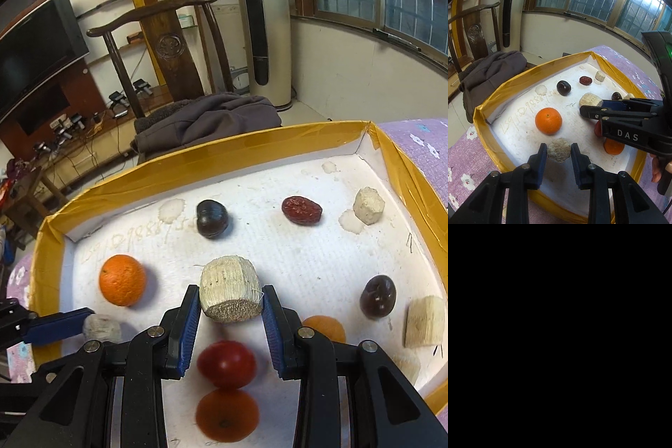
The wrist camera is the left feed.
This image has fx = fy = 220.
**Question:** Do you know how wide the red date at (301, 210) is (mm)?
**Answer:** About 20 mm

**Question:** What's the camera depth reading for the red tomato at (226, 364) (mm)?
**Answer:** About 93 mm

